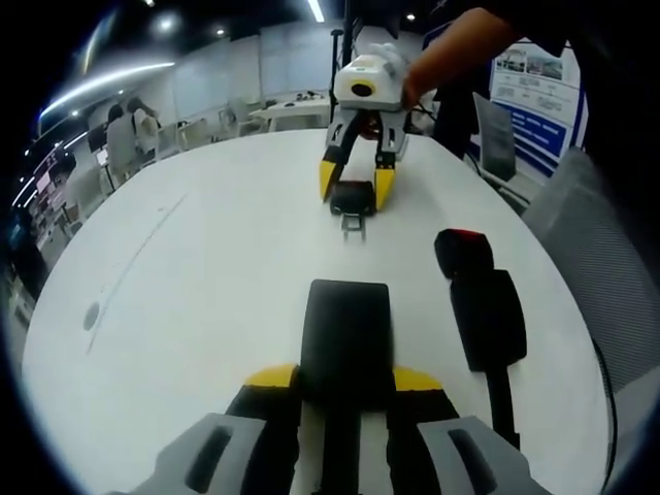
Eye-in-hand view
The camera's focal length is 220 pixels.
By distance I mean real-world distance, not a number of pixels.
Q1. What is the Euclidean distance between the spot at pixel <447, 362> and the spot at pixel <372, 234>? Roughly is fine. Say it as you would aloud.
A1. fourteen centimetres

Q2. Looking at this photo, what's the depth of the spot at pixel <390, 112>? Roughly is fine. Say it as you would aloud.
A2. twenty-two centimetres

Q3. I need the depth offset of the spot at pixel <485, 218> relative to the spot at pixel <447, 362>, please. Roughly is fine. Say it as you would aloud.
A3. thirteen centimetres

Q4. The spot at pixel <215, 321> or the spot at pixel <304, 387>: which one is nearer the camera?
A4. the spot at pixel <304, 387>

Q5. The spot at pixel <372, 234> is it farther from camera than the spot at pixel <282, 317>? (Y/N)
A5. Y

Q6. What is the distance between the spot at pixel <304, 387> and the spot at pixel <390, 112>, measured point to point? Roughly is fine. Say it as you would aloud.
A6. twenty-nine centimetres

